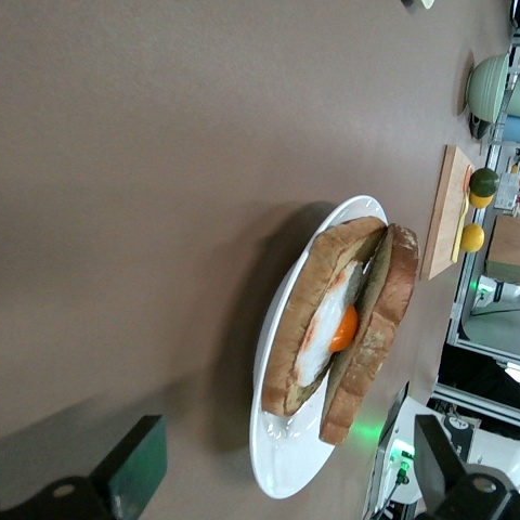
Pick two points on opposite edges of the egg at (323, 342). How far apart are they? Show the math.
Real span ≈ 8.9 cm
Endpoints: (302, 386), (362, 266)
Apparent span = √((362 - 302)² + (386 - 266)²) = 134 px
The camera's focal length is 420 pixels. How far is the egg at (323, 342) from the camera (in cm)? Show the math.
Depth = focal length × real span / apparent span = 420 × 8.9 / 134 = 27.9 cm
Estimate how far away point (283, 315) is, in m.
0.24
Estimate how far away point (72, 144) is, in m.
0.14
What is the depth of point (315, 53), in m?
0.26
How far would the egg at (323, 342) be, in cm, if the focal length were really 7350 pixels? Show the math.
Depth = focal length × real span / apparent span = 7350 × 8.9 / 134 = 488.2 cm
